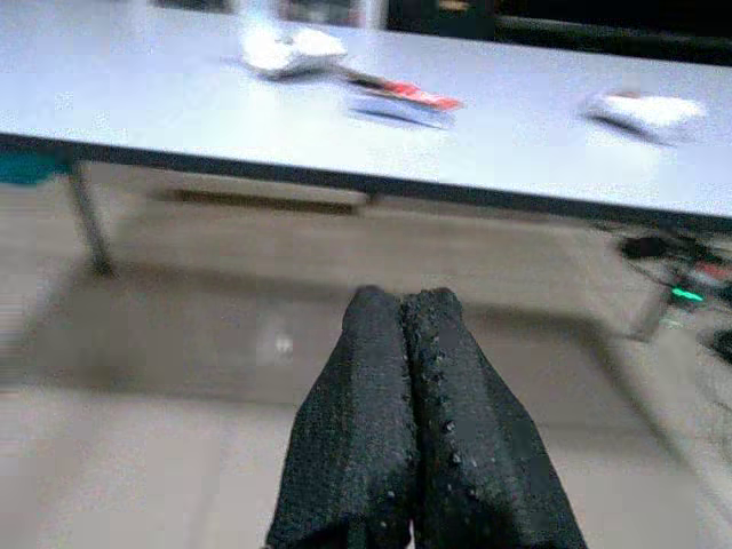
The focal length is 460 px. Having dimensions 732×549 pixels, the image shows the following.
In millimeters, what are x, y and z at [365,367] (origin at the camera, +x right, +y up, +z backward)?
(1, -14, -69)

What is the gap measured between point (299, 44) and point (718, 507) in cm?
115.3

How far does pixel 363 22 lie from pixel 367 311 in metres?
1.447

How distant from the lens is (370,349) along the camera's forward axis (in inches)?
2.89

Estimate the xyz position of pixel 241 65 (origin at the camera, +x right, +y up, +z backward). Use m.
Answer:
(-0.168, 0.291, -0.653)

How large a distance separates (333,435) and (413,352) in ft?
0.069

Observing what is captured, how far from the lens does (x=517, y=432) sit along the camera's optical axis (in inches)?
2.48

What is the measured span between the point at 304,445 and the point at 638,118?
61.2 cm

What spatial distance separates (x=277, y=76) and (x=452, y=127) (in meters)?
0.257

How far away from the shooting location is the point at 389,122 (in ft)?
1.632

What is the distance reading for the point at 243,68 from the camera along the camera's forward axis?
2.105 ft

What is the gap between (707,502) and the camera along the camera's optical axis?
3.066 ft

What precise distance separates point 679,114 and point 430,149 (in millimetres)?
297

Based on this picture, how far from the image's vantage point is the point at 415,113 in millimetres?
497

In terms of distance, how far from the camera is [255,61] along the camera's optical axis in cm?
61.0

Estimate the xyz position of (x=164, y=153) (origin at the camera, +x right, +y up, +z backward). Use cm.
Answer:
(-17.0, 10.2, -40.1)

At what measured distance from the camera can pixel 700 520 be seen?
90.3 cm

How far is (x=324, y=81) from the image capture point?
0.612 m
